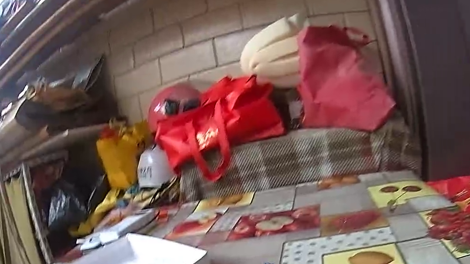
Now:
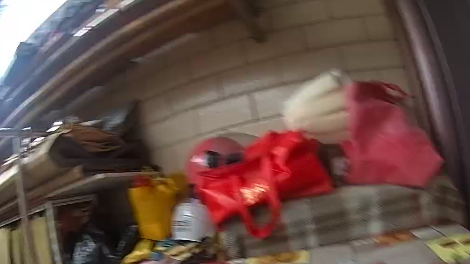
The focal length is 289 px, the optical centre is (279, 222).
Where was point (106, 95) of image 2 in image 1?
[74, 53]
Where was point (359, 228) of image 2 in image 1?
[309, 170]
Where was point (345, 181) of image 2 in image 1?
[301, 124]
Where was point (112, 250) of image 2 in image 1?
[83, 202]
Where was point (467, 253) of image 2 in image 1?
[404, 200]
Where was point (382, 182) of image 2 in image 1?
[333, 125]
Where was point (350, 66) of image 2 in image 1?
[312, 11]
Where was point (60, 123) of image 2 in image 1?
[27, 88]
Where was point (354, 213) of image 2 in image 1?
[304, 156]
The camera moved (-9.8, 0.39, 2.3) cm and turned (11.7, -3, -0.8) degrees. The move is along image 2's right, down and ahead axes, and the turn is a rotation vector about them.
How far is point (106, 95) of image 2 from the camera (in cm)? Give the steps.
Match in image 1: (74, 53)
Lens distortion: too large to triangulate
Depth ≈ 128.0 cm
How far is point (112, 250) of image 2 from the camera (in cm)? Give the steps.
Match in image 1: (83, 202)
Lens distortion: too large to triangulate
Depth ≈ 104.1 cm
